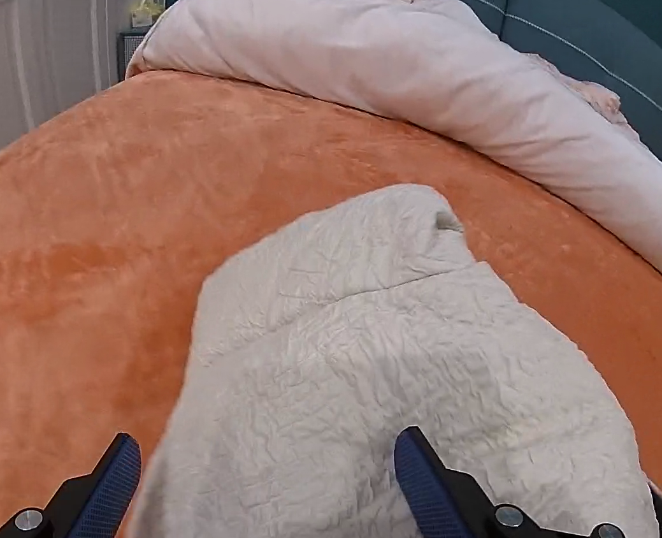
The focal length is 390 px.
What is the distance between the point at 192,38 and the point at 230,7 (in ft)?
0.303

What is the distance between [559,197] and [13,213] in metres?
0.775

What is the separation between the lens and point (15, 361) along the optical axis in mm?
182

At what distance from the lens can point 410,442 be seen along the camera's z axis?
0.334ft

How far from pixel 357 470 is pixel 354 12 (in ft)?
2.244

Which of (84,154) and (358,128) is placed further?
(358,128)

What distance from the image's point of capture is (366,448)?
112 mm

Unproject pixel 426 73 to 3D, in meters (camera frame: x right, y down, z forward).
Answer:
(0.162, -0.317, 0.569)

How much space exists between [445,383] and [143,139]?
44.4 centimetres

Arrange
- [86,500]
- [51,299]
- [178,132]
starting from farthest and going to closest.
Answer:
[178,132]
[51,299]
[86,500]

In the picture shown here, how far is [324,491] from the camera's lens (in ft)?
0.336

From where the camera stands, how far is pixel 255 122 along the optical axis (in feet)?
1.683

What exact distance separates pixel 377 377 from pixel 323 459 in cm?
3.3

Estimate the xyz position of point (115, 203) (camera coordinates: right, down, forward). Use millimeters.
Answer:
(-192, -67, 318)

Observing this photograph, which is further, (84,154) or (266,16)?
(266,16)

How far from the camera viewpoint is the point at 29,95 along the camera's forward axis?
0.878 metres

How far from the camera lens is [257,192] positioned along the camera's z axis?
14.72 inches

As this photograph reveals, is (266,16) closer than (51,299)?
No

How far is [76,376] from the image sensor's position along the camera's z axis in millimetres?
190

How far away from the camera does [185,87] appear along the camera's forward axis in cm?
59.3

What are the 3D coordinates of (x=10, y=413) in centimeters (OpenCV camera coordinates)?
(-18.1, 7.6, 15.8)

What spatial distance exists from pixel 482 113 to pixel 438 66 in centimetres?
10.1

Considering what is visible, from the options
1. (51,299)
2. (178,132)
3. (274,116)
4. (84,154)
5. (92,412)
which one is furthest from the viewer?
(274,116)
